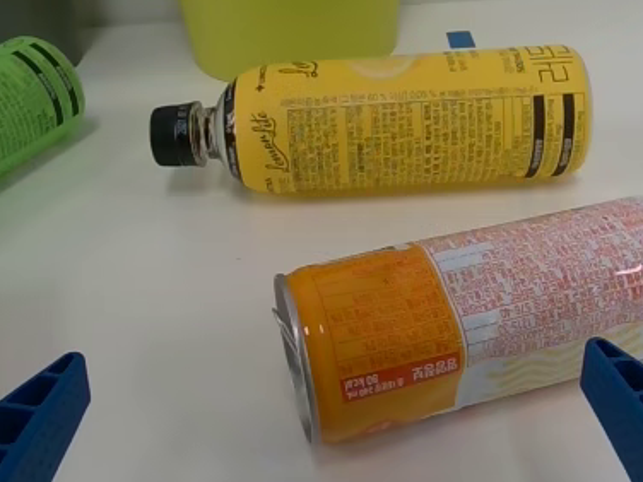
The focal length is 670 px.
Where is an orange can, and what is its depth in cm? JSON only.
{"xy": [495, 315], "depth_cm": 19.1}
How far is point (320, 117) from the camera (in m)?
0.302
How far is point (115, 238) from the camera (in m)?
0.318
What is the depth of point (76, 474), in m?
0.208
